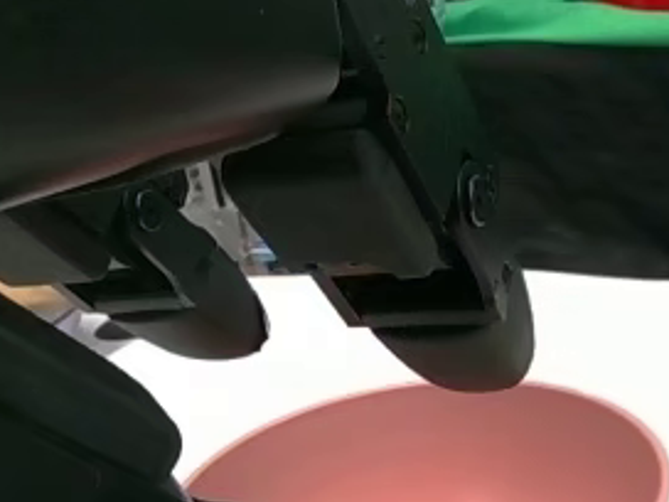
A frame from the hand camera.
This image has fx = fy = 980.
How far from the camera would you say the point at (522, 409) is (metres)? 0.251
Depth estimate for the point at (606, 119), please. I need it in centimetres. 82.2
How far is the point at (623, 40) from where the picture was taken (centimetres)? 80.0
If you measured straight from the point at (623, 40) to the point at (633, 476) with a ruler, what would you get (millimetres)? 641
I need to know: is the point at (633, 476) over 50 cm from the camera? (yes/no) no
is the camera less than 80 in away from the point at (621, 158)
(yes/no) yes
